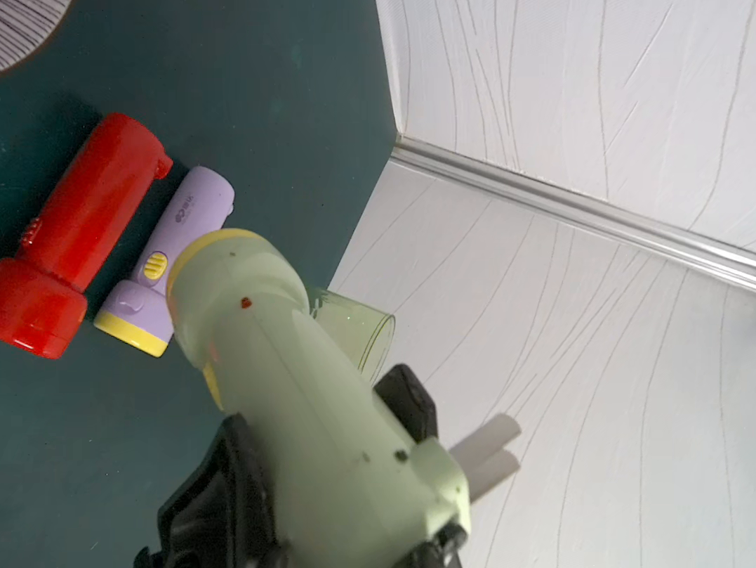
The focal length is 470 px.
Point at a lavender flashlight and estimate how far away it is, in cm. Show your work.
Position in the image: (132, 318)
Edge pixels: (125, 342), (211, 170)
Size in the image = sqrt((211 - 125)^2 + (342 - 170)^2) = 192 px
Actual size: about 11.8 cm
Distance from the camera = focal length * actual size / size in the image = 470 * 11.8 / 192 = 28.9 cm
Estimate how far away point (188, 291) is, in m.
0.148
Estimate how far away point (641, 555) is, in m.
0.567
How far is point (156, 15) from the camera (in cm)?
26.3
